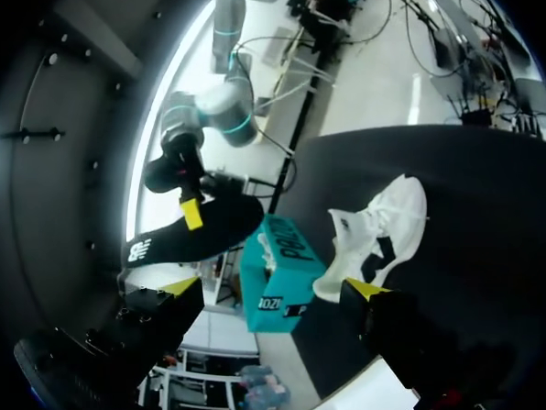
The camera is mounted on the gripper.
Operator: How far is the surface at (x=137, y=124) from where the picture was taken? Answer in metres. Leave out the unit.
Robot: 2.3
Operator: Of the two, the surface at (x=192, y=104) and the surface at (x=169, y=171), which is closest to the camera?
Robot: surface at (x=169, y=171)
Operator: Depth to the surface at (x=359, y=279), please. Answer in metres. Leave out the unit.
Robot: 0.3
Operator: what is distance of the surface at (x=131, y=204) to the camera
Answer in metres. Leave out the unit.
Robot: 2.5
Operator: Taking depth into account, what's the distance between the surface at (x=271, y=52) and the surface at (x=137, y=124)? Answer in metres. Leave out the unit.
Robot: 2.6
